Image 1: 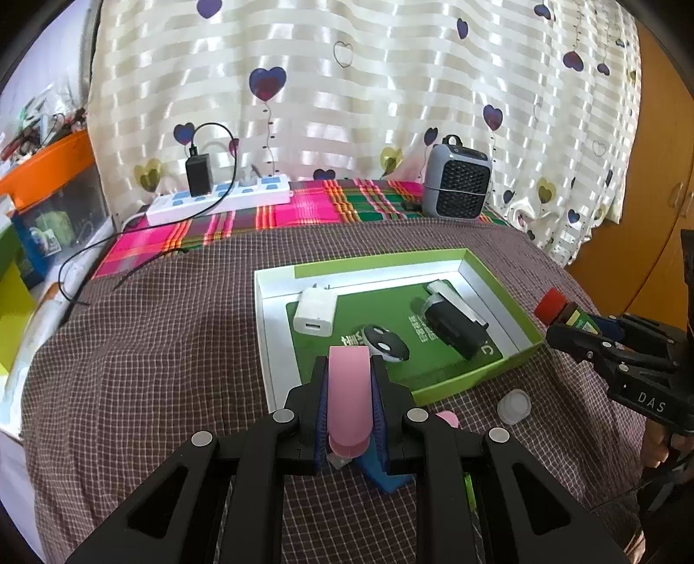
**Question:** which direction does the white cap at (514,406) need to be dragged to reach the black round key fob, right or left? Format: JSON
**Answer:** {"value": "left"}

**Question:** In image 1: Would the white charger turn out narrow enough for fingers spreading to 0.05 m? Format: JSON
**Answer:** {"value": true}

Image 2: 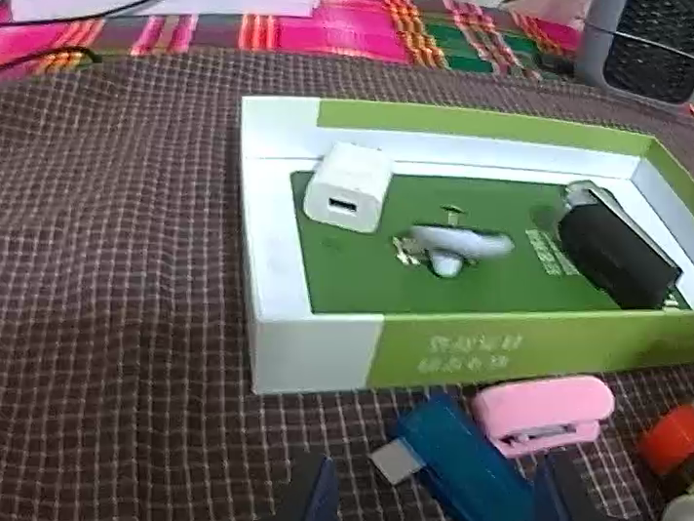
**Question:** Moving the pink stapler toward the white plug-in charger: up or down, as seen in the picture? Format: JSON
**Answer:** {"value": "up"}

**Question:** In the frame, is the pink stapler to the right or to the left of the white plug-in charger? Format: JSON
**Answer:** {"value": "right"}

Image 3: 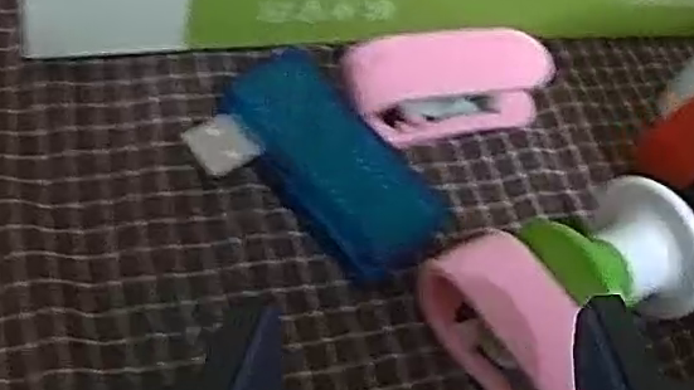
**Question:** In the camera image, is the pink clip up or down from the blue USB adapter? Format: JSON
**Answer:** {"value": "up"}

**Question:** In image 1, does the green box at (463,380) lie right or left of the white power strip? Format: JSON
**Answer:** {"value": "right"}

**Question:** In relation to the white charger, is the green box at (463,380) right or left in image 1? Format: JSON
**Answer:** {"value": "right"}

